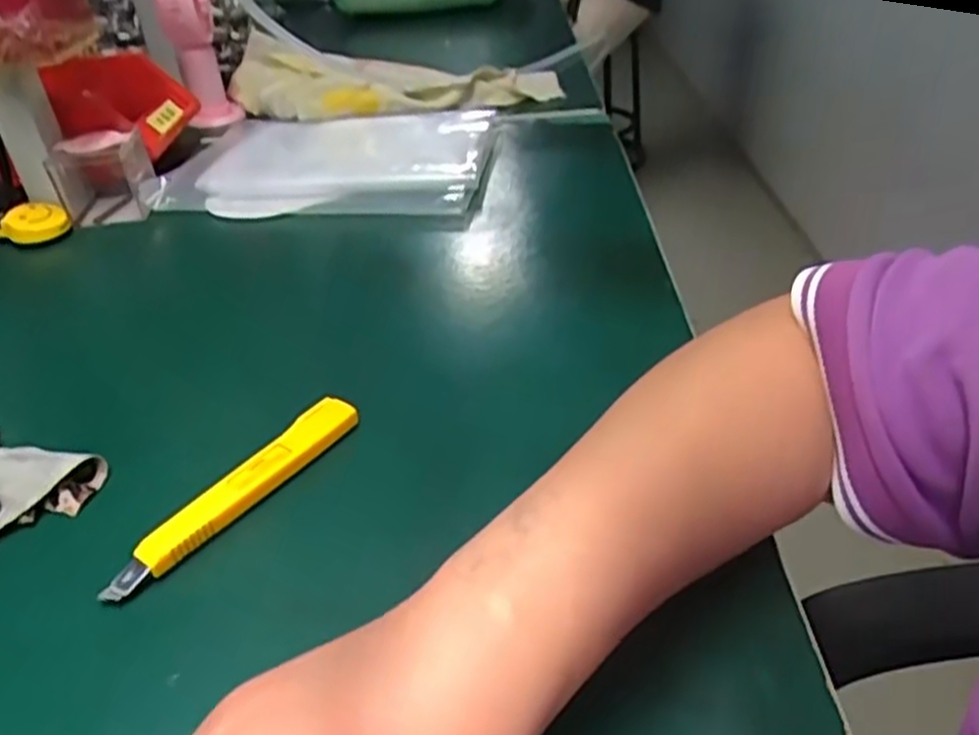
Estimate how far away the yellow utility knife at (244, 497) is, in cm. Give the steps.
Edge pixels: (98, 601), (351, 404)
True size parallel to the image plane: about 14.1 cm
Size in pixels = sqrt((351 - 98)^2 + (601 - 404)^2) = 321 px
Focal length: about 770 px
Distance from the camera = focal length * true size / size in pixels = 770 * 14.1 / 321 = 33.8 cm
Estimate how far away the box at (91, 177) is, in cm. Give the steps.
Edge pixels: (53, 187), (153, 170)
True size parallel to the image plane: about 8.0 cm
Size in pixels = sqrt((153 - 53)^2 + (187 - 170)^2) = 101 px
Distance from the camera = focal length * true size / size in pixels = 770 * 8.0 / 101 = 61.0 cm
